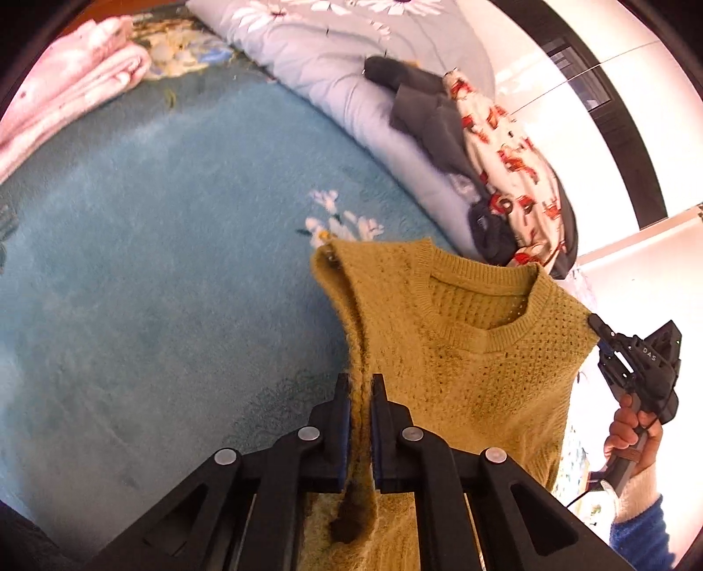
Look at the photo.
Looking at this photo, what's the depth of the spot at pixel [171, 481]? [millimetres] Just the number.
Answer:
119
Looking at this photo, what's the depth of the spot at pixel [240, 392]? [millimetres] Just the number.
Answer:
168
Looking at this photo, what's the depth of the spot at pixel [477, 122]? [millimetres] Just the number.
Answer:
298
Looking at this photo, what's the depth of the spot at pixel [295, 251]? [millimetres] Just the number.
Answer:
227
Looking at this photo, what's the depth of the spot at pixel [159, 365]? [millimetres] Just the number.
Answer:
141
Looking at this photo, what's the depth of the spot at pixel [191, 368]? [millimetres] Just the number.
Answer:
154
